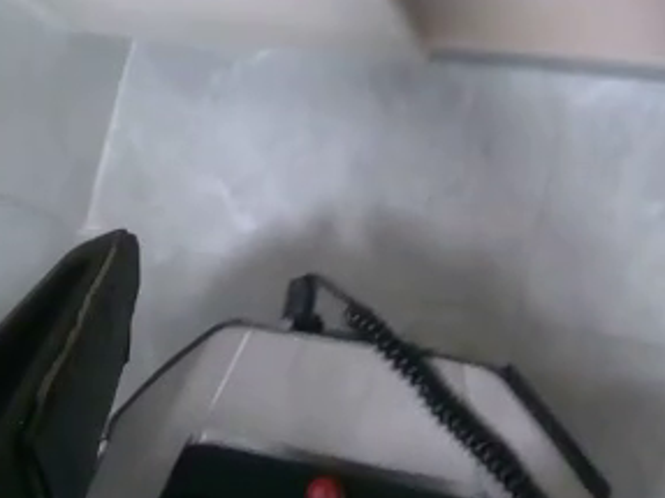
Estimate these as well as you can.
In this image, the depth of the surface at column 276, row 492 is roughly 589 mm.
The surface at column 364, row 163 is at a depth of 859 mm.
Looking at the surface at column 420, row 360 and the surface at column 531, row 191, the camera sits closer to the surface at column 420, row 360.
